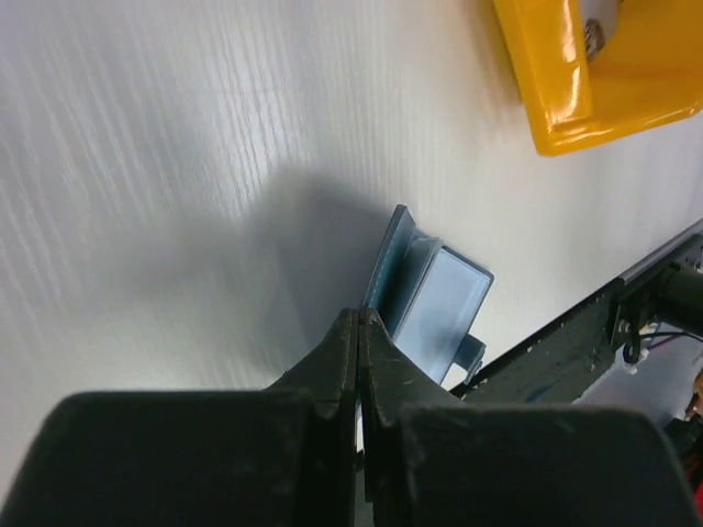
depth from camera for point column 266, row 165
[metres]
0.162 m, roughly.
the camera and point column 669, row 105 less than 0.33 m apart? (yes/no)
Yes
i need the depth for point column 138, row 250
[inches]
The camera is 5.7 in from point column 138, row 250.
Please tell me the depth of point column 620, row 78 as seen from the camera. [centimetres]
21.4 cm, roughly.
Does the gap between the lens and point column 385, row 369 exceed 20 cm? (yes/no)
No
